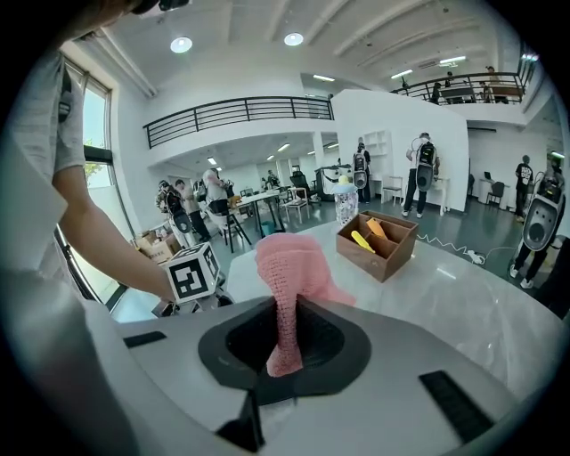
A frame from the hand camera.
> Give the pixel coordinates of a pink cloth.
x=289, y=267
